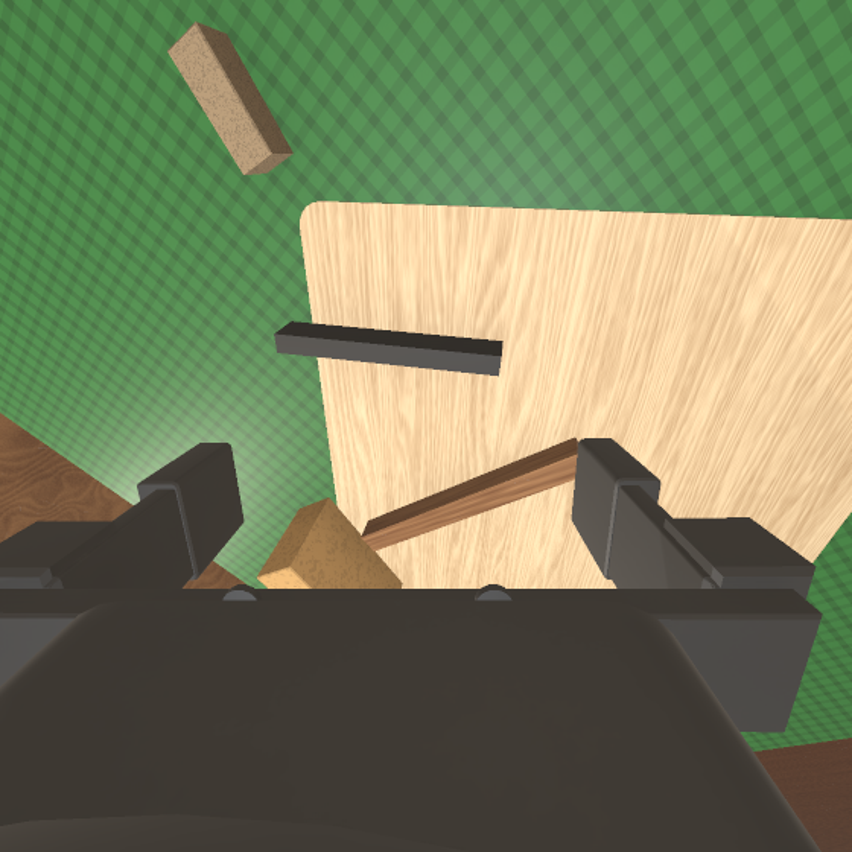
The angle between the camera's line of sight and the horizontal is 56°.
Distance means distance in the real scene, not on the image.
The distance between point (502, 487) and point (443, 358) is 98 millimeters.
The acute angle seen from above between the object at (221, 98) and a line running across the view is 62°.
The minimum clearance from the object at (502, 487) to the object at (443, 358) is 69 millimeters.
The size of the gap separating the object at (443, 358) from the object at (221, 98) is 78 millimeters.
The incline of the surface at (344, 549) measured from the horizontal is 90°.
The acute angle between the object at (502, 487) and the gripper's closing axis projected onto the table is 33°.
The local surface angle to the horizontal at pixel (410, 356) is 1°.
